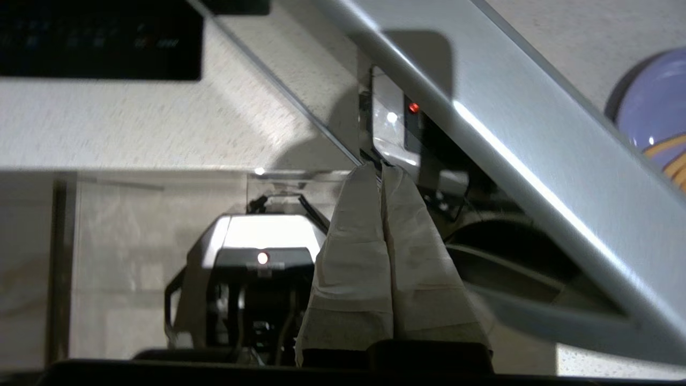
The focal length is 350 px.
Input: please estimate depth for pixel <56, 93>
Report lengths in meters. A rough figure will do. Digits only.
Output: 0.38
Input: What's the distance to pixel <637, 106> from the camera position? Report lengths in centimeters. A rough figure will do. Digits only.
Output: 39
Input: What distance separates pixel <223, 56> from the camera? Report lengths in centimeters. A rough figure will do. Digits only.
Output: 39
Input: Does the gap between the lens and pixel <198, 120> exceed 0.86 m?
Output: no
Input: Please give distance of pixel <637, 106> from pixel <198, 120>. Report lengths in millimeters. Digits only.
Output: 494
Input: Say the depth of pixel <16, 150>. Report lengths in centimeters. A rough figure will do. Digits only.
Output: 38
